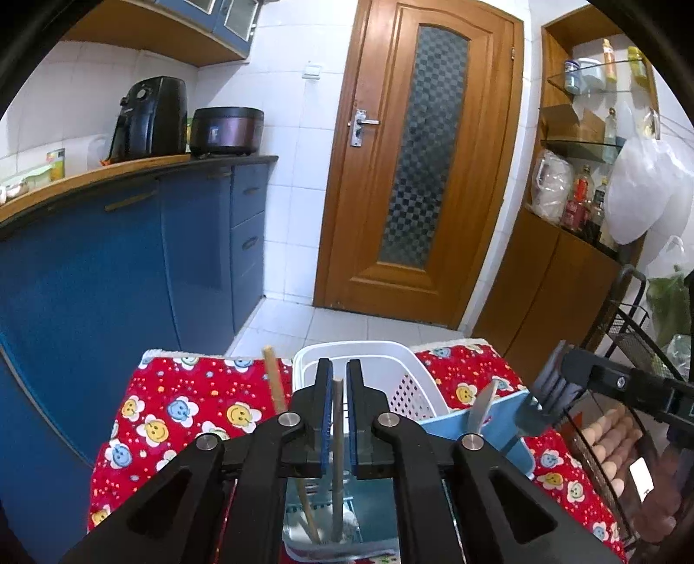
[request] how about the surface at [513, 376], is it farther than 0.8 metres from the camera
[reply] no
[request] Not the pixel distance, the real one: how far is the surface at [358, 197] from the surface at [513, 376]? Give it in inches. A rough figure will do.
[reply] roughly 41 inches
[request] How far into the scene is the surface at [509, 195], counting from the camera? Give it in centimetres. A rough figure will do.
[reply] roughly 110 centimetres
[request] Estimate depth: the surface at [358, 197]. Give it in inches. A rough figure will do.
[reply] roughly 47 inches
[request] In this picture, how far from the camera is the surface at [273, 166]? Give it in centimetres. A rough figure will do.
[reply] roughly 116 centimetres
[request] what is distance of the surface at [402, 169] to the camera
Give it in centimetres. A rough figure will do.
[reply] roughly 111 centimetres
